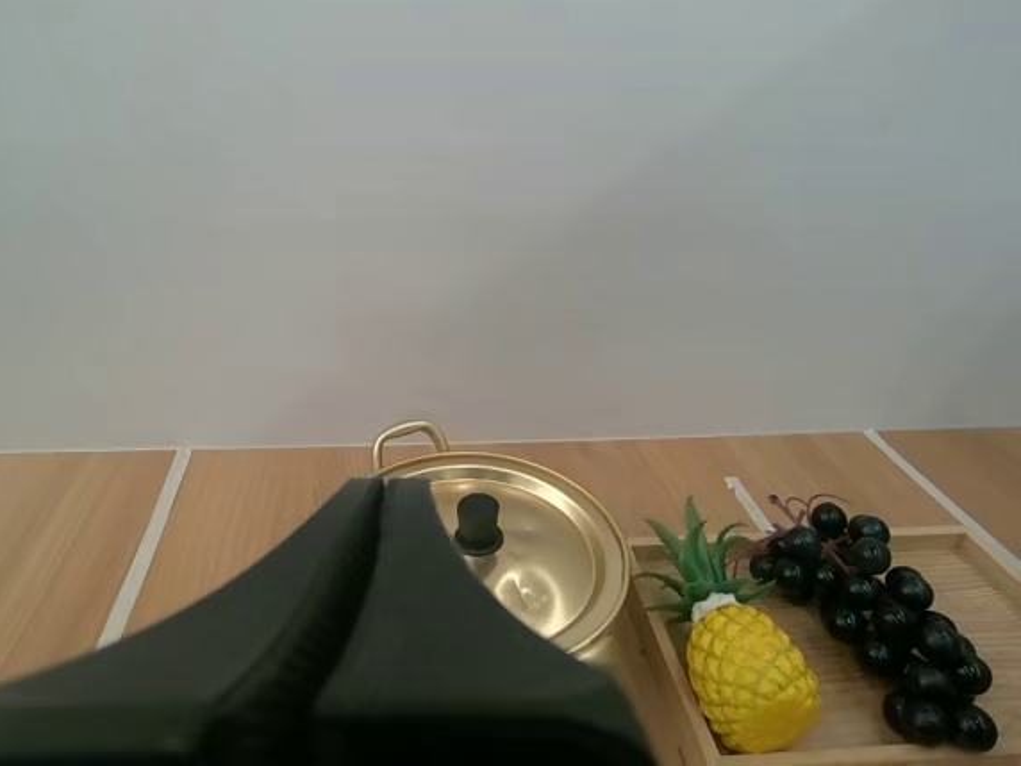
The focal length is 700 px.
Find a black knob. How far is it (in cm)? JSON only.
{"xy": [479, 538], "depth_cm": 37.3}
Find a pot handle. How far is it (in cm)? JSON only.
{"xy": [404, 427], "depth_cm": 45.8}
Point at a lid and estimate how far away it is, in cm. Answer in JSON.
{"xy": [539, 541], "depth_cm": 39.0}
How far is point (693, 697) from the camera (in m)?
0.36
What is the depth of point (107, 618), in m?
0.42
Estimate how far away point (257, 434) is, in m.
0.57
